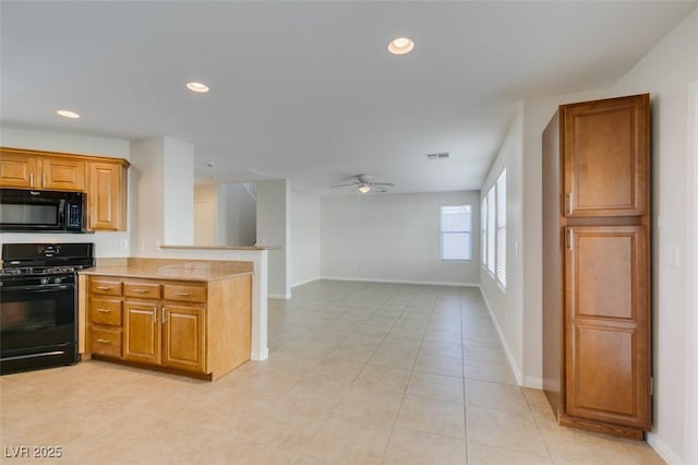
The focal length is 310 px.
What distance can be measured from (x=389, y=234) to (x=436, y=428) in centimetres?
682

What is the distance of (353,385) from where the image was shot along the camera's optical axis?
2.76 metres

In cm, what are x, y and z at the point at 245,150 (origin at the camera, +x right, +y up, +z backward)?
(-144, 115, -430)

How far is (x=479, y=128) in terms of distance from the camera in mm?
3404

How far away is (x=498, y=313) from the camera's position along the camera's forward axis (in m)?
4.38

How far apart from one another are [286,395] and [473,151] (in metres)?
3.82

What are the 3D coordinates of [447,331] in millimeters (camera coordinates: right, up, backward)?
(1398, -1398, -4363)

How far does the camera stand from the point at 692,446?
1671 mm

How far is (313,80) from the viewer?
92.0 inches

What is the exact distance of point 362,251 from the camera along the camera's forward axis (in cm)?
910

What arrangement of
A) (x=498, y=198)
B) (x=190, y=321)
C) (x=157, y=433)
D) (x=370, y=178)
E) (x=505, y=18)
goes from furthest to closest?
(x=370, y=178) → (x=498, y=198) → (x=190, y=321) → (x=157, y=433) → (x=505, y=18)

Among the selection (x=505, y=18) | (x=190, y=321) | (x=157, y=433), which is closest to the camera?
(x=505, y=18)

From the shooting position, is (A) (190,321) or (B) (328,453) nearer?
(B) (328,453)

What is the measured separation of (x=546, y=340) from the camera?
258cm

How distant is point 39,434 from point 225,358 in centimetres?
128

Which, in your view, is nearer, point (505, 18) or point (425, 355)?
point (505, 18)

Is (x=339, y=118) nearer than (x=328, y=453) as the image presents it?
No

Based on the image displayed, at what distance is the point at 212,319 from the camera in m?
2.83

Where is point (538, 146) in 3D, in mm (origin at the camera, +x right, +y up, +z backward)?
(1680, 760, -2734)

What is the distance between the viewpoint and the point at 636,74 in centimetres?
218

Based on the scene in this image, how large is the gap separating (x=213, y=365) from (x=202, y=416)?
0.59 m

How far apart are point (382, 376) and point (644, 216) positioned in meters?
2.37

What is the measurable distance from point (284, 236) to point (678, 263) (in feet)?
19.1
